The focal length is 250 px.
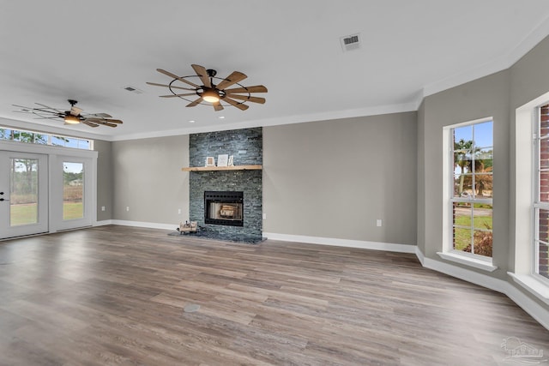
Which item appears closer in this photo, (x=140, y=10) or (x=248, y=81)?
(x=140, y=10)

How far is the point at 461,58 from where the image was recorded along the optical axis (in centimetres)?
287

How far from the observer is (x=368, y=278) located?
3309 mm

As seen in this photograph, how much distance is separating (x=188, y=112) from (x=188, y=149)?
1.68m

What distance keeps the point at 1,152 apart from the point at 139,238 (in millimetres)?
3476

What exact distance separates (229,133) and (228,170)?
923 mm

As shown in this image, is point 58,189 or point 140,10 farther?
point 58,189

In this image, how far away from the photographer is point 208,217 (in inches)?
249

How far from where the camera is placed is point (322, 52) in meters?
2.72

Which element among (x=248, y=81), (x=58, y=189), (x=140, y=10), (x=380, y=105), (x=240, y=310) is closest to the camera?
(x=140, y=10)

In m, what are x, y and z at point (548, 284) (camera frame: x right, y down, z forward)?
(2.66, 0.98, 2.39)

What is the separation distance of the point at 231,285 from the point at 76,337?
1.51 meters

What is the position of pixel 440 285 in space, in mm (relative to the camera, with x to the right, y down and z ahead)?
(2082, 1280, 3090)

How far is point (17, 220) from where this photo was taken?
5676 millimetres

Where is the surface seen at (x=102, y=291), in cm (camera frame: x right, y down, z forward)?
(-202, 127, 289)

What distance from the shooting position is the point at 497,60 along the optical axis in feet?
9.39

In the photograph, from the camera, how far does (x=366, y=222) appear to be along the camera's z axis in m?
4.79

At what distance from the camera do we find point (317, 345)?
76.8 inches

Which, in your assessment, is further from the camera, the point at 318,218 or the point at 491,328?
the point at 318,218

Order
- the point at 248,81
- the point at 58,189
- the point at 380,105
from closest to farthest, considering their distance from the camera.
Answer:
the point at 248,81 < the point at 380,105 < the point at 58,189

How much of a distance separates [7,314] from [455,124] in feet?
18.2

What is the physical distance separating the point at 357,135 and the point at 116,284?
4608 millimetres

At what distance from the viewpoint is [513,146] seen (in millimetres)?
2721
